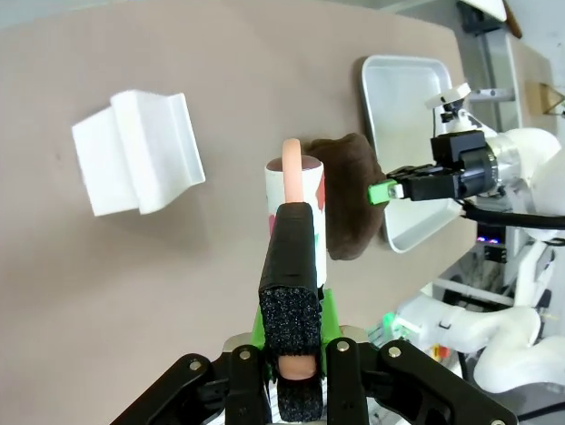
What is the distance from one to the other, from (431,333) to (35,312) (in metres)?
0.885

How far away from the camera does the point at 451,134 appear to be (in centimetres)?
36.5

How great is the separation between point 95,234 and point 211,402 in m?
0.299

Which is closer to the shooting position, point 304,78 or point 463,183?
point 463,183

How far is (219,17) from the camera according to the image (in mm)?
380

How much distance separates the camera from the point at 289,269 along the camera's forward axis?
0.375 ft

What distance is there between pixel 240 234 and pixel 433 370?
35.9 cm

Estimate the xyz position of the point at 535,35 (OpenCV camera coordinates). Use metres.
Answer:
(2.663, -1.926, 2.363)

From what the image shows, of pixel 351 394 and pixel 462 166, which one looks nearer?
pixel 351 394

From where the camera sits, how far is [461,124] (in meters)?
0.382

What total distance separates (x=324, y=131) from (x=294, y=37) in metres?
0.153

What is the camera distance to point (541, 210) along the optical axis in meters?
0.343

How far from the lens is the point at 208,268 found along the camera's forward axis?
412 mm

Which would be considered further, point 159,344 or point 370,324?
point 370,324

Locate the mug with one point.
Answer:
(274, 187)

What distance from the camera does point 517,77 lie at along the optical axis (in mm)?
1323

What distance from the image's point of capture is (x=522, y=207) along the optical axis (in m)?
0.376

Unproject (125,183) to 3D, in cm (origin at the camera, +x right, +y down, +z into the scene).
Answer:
(-15.1, -2.9, 29.2)
